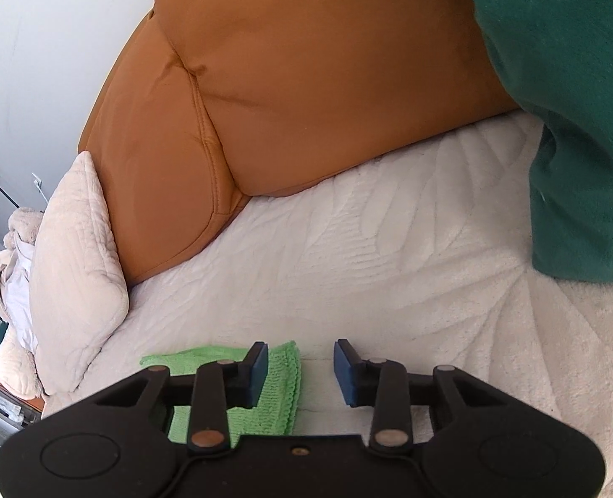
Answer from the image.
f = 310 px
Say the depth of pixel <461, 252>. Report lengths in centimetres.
Approx. 14.7 cm.
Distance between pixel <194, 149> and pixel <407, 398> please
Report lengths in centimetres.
Approx. 38.2 cm.
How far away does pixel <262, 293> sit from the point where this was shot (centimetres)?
Approx. 24.3 cm.
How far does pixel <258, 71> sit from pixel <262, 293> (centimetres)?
Approx. 21.6 cm.
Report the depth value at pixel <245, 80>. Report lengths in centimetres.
Approx. 29.0 cm.
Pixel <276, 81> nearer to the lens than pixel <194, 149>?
Yes.
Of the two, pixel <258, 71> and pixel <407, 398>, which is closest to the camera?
Pixel <407, 398>.
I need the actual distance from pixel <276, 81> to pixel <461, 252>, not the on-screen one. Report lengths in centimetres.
Approx. 22.9 cm.
